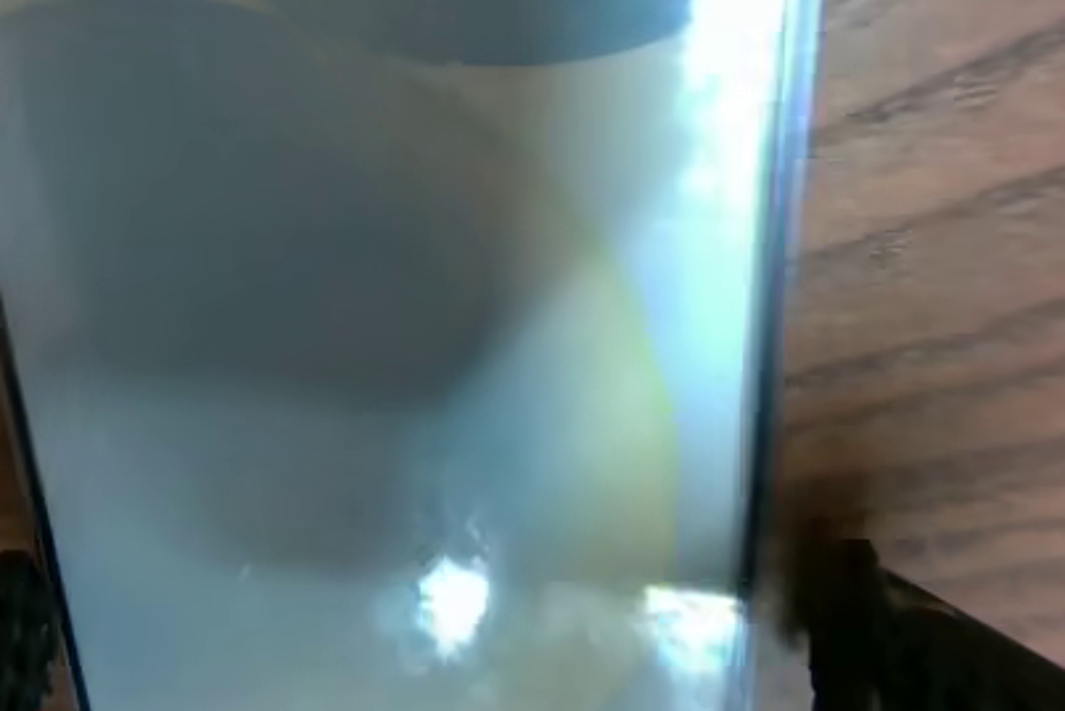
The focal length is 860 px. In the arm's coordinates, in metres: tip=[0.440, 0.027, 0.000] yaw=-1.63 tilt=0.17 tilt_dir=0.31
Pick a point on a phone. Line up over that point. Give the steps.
Phone: at (379, 62)
Spot straight below the gripper: (440, 601)
Gap right in the picture ≈ -0.005 m
Gap up in the picture ≈ 0.058 m
Picture right, in the arm's axes = (cos(yaw), sin(yaw)) = (cos(-1.63), sin(-1.63)) = (-0.059, -0.998)
Picture up, in the arm's axes = (-sin(yaw), cos(yaw)) = (0.998, -0.059)
Move = gap right × picture right + gap up × picture up = -0.005 × (-0.059, -0.998) + 0.058 × (0.998, -0.059) = (0.058, 0.002) m
Target = tip + move = (0.440, 0.027) + (0.058, 0.002) = (0.498, 0.029) m
Length of the move = √(0.058² + 0.002²) = 0.058 m
Already lined up (within 0.02 m)? 0.058 ≥ 0.02, so no
